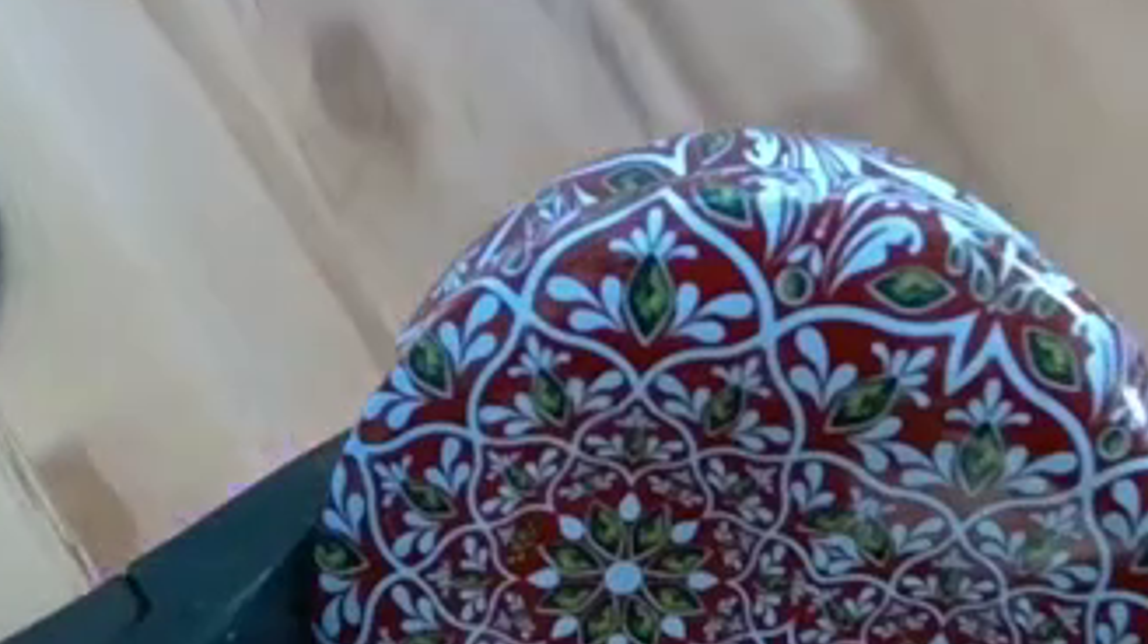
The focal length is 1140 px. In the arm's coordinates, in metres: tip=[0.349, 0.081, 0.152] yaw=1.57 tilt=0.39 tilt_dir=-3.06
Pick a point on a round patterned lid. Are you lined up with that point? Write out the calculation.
Round patterned lid: at (771, 547)
Where the gripper would land: (751, 467)
Offset right in the picture ≈ -0.001 m
Offset up in the picture ≈ 0.000 m
Picture right, in the arm's axes = (cos(yaw), sin(yaw)) = (cos(1.57), sin(1.57)) = (0.001, 1.000)
Picture up, in the arm's axes = (-sin(yaw), cos(yaw)) = (-1.000, 0.001)
Move = offset right * picture right + offset up * picture up = -0.001 * (0.001, 1.000) + 0.000 * (-1.000, 0.001) = (0.000, -0.001) m
New position = tip + move = (0.349, 0.081) + (0.000, -0.001) = (0.349, 0.080) m
Length of the move = sqrt(0.000^2 + (-0.001)^2) = 0.001 m
Lined up (within 0.02 m)? 0.001 < 0.02, so yes
